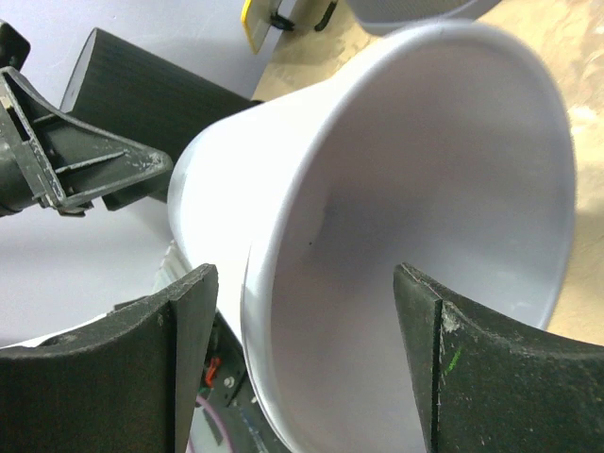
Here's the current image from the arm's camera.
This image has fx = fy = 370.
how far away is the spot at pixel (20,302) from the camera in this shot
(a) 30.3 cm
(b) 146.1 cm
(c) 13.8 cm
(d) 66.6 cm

(d) 66.6 cm

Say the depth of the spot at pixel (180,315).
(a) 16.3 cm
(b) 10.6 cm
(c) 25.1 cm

(b) 10.6 cm

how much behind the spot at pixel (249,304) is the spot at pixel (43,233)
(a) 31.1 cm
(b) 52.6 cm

(b) 52.6 cm

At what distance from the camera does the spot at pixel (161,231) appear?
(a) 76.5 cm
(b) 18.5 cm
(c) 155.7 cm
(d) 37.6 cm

(a) 76.5 cm

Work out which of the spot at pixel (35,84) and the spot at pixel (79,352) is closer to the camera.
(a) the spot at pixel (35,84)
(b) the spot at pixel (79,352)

(b) the spot at pixel (79,352)

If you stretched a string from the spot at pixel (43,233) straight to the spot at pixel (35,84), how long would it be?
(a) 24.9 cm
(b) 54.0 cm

(a) 24.9 cm

